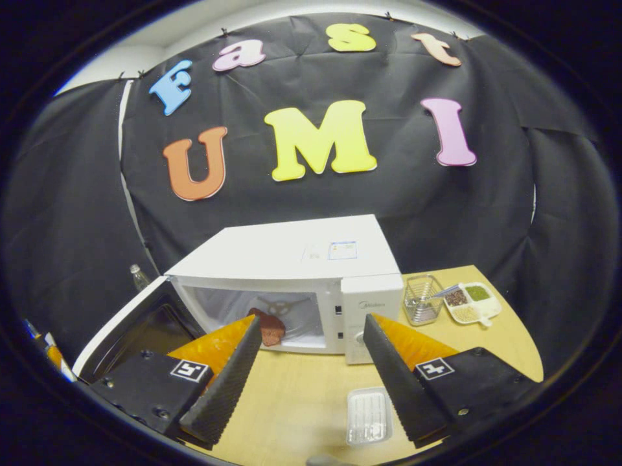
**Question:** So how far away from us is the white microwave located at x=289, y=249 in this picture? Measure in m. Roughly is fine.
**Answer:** 0.36

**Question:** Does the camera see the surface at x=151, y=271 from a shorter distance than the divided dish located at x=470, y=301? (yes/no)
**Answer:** No

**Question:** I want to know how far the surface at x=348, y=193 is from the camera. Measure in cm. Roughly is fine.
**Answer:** 69

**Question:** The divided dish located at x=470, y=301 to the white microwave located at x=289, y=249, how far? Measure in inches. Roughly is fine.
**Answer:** 19

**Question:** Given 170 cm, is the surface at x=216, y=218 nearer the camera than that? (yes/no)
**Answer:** Yes

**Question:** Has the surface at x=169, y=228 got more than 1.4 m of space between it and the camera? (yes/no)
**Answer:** No

